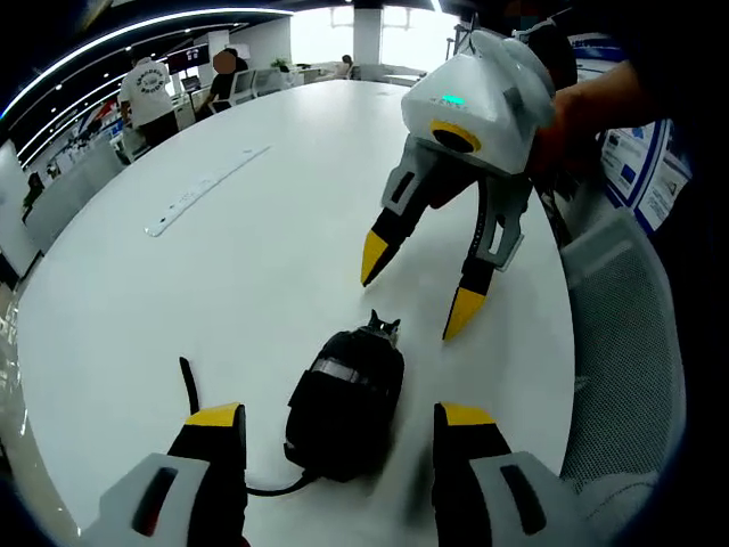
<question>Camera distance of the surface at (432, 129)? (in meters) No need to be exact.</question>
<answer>Around 0.10 m.</answer>
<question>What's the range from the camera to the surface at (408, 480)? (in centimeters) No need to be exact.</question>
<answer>Somewhere near 13 cm.</answer>
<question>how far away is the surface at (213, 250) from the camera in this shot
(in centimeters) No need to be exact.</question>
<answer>The camera is 25 cm from the surface at (213, 250).</answer>
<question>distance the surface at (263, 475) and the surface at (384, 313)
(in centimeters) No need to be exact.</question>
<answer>I get 17 cm.</answer>
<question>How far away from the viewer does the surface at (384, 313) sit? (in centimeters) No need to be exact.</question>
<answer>Somewhere near 21 cm.</answer>
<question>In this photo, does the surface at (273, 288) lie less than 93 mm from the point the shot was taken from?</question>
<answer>No</answer>
